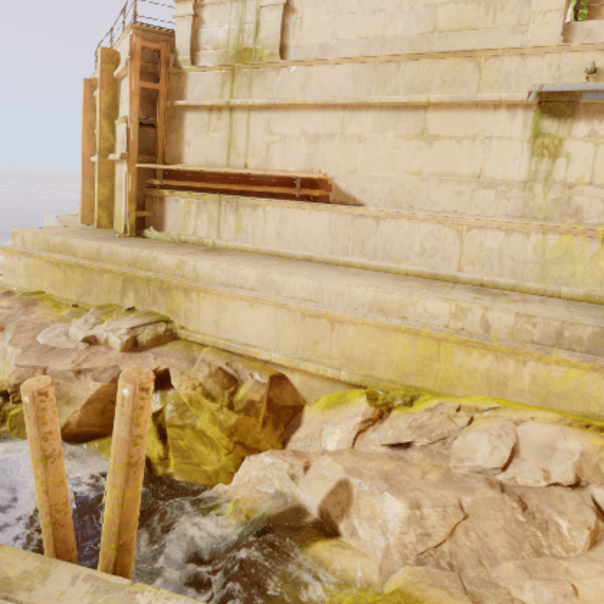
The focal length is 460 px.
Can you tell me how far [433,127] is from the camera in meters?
8.42

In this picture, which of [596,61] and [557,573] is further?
[596,61]

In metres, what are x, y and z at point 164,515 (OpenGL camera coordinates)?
(-2.12, -3.18, -7.33)

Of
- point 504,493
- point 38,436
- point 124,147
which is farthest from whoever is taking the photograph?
point 124,147

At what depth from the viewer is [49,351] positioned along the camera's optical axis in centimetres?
806

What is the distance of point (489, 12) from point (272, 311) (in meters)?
6.52

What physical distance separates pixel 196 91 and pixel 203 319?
5.53 m

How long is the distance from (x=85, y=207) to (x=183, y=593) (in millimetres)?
13030

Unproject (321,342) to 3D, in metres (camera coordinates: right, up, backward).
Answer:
(0.30, -0.64, -7.90)

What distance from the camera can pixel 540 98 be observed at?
7501mm

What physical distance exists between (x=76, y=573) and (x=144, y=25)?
35.1 feet

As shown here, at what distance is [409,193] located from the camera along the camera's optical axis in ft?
28.8

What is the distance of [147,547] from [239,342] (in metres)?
3.32

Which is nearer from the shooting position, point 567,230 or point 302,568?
point 302,568

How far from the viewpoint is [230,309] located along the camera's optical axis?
849 centimetres

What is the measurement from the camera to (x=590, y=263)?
779cm

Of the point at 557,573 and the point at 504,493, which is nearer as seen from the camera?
the point at 557,573

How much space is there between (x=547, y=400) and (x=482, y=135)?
4.52 meters

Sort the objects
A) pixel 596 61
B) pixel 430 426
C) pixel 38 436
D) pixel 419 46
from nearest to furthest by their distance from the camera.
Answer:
pixel 38 436 → pixel 430 426 → pixel 596 61 → pixel 419 46

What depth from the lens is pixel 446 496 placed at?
5.68 meters

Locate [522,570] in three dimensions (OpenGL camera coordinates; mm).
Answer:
(2241, -2702, -5289)

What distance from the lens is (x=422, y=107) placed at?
842cm

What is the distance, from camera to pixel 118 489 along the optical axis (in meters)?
5.16
